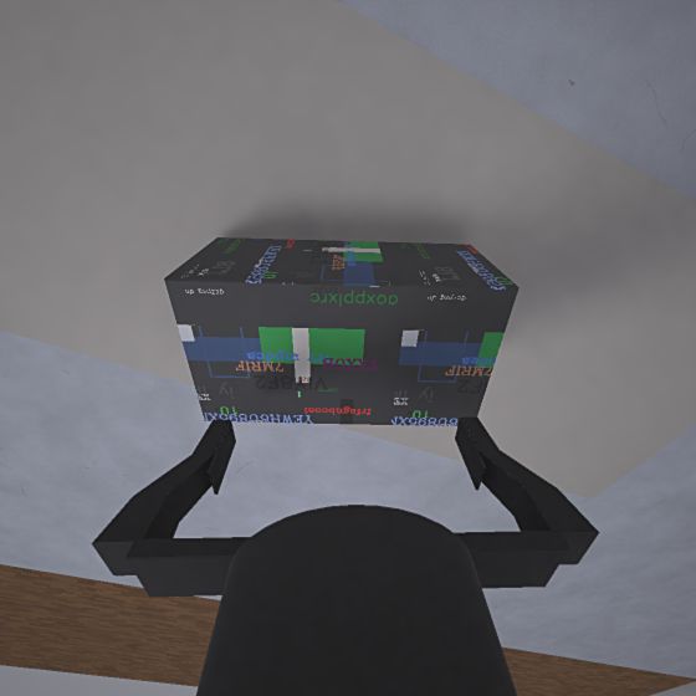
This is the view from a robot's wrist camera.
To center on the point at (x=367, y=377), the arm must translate right.
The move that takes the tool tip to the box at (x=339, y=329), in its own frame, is 0.2 centimeters left, 3.9 centimeters up and 2.6 centimeters forward.
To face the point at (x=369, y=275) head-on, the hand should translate 1.2 centimeters right and 6.3 centimeters up.
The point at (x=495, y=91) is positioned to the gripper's right.
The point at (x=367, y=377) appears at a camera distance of 17.3 centimeters.
